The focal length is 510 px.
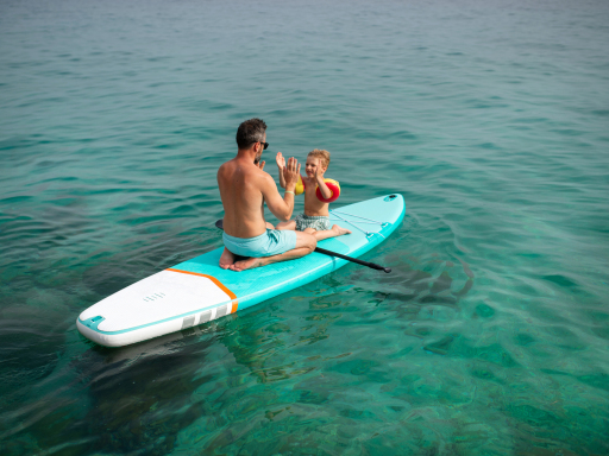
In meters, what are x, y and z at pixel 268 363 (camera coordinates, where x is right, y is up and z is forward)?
(-0.31, -1.17, 4.43)

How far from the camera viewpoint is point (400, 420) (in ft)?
12.5

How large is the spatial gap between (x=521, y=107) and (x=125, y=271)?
11502 mm

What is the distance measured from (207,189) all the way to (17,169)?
3.96m

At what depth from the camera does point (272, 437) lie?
365 cm

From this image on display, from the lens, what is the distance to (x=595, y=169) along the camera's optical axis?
30.6 ft

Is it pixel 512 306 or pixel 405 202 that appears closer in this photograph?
pixel 512 306

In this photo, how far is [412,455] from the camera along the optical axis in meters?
3.53

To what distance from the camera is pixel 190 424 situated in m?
3.77

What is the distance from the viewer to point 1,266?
20.0 ft

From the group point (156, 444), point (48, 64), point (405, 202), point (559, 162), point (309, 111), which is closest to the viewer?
point (156, 444)

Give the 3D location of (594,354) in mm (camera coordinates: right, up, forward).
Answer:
(2543, -1112, 4506)

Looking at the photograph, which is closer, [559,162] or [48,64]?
[559,162]

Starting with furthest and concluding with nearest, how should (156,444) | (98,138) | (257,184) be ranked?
(98,138), (257,184), (156,444)

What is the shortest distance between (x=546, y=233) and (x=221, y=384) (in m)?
4.98

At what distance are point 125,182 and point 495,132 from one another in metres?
8.06

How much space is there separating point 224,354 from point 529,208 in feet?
17.8

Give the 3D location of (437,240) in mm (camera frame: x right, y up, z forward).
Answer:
(1760, -165, 6809)

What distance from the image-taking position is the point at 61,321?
500 cm

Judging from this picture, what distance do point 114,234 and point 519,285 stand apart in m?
5.17

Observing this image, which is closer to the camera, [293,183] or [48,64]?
[293,183]

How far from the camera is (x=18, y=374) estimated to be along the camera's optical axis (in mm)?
4240

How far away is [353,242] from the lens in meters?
6.34
